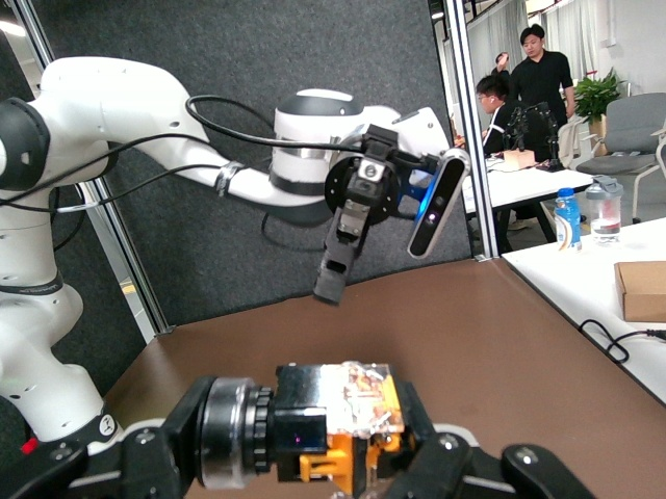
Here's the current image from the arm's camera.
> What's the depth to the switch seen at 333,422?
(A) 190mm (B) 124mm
(B)
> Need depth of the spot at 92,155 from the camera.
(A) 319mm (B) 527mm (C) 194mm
(B)
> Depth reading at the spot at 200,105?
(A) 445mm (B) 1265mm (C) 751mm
(B)
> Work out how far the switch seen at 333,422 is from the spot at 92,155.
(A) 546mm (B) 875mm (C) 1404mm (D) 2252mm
(A)
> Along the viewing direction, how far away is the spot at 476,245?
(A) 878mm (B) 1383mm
(B)
